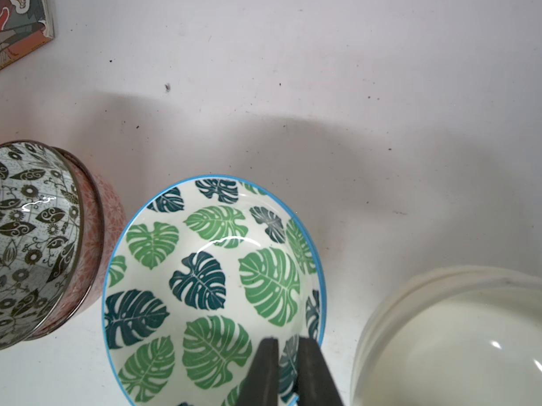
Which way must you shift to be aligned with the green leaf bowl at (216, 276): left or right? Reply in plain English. In the photo, the green leaf bowl at (216, 276) is found to the left of the gripper.
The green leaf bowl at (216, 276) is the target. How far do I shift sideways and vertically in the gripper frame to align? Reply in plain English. The sideways and vertical offset from the gripper's axis to the green leaf bowl at (216, 276) is 1.8 in left and 2.0 in down.
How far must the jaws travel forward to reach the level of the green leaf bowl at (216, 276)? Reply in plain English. Measured along the approach axis, the fingertips are short of the green leaf bowl at (216, 276) by 3.5 in.
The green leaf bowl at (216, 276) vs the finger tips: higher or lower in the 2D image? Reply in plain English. In the 2D image, the green leaf bowl at (216, 276) appears higher than the finger tips.
